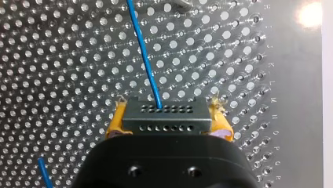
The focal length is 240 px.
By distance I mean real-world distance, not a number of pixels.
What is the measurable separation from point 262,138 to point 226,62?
0.113 metres

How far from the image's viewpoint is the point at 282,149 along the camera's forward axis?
0.314 metres

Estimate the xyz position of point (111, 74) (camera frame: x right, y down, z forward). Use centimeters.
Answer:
(-7.3, -3.5, 30.7)

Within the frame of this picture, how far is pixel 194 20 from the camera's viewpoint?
0.945 ft

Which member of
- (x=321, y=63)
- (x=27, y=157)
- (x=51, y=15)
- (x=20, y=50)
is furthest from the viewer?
(x=27, y=157)

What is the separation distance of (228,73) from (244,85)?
2.6 centimetres

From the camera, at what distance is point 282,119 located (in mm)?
302

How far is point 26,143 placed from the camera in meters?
0.369

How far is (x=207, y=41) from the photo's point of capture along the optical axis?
29.2 cm

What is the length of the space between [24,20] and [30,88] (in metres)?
0.093

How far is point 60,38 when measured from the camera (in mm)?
308

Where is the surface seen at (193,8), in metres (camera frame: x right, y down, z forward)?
(0.031, -0.110, 0.285)

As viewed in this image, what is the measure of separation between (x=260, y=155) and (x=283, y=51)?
0.140 metres

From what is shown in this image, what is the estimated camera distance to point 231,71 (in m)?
0.298

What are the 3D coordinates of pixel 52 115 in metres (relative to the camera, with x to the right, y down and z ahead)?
(-0.167, 0.022, 0.345)

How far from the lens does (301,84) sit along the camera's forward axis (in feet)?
0.933

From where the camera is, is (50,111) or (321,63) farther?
(50,111)

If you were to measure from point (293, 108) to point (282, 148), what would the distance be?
5.7 cm

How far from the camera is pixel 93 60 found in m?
0.306

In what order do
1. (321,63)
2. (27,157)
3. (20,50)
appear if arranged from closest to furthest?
(321,63), (20,50), (27,157)

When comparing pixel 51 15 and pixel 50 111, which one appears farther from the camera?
pixel 50 111

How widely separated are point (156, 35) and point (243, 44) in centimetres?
10.7

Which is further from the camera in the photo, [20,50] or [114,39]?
[20,50]
